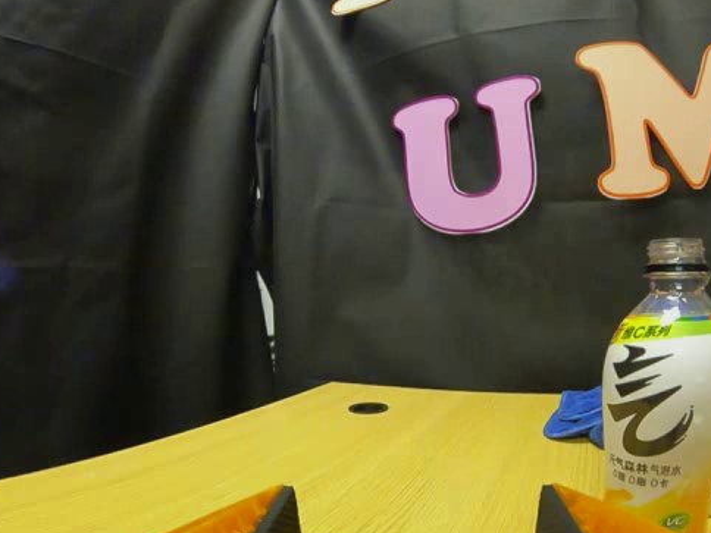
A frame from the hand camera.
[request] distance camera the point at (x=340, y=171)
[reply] Approximately 91 cm.
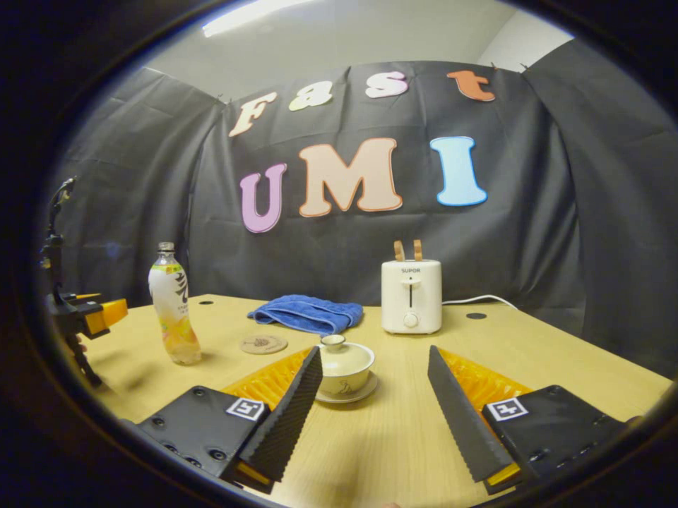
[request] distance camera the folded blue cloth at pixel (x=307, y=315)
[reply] Approximately 51 cm.
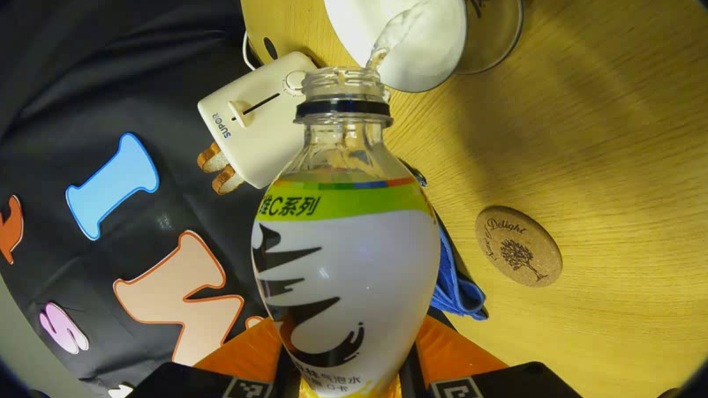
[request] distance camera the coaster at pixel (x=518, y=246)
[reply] Approximately 22 cm.
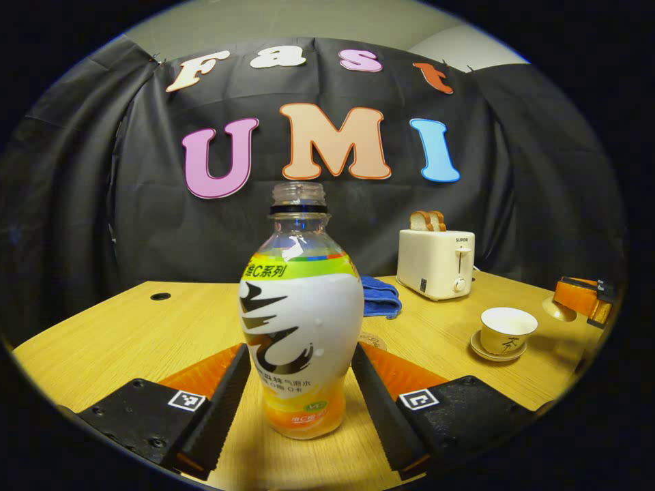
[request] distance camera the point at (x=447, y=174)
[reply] Approximately 69 cm.
